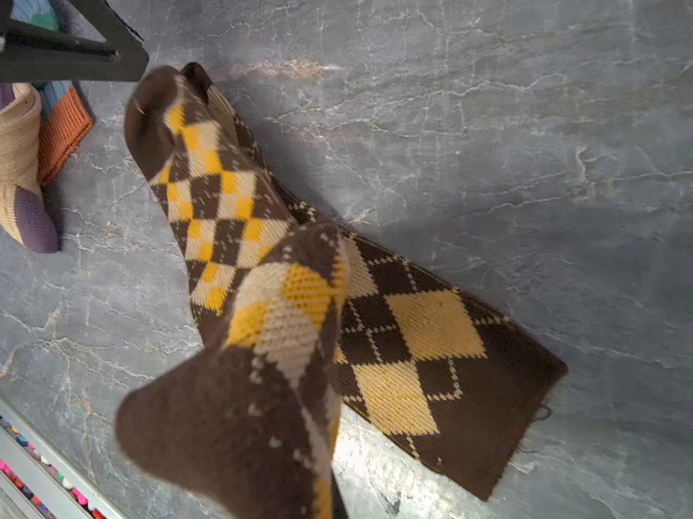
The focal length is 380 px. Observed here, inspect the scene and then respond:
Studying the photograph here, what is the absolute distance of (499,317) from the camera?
0.561ft

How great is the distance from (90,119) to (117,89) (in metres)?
0.03

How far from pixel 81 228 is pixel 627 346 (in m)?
0.34

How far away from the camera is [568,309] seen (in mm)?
177

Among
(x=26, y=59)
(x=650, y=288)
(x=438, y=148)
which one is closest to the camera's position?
(x=26, y=59)

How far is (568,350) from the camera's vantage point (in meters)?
0.17

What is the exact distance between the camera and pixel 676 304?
167 mm

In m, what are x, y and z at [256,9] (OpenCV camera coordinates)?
(-0.059, -0.149, 0.239)

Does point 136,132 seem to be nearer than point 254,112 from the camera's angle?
Yes

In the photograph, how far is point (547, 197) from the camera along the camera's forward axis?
0.602 ft

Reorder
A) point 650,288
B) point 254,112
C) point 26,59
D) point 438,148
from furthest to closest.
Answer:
point 254,112 → point 438,148 → point 650,288 → point 26,59

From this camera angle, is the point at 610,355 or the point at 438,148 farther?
the point at 438,148

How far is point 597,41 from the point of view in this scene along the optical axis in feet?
0.61

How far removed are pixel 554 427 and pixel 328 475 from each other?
14.0 centimetres

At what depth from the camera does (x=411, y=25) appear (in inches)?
8.26

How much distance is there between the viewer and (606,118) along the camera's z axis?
0.593ft

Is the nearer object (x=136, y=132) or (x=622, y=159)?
(x=622, y=159)

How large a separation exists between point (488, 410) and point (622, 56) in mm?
152

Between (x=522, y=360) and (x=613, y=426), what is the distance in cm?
4.4

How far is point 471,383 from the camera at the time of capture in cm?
16.7

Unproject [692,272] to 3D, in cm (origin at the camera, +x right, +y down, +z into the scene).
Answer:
(13.4, 0.5, 16.7)

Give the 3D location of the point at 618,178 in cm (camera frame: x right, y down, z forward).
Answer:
(11.3, -3.1, 17.7)

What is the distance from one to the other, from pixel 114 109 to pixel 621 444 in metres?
0.35
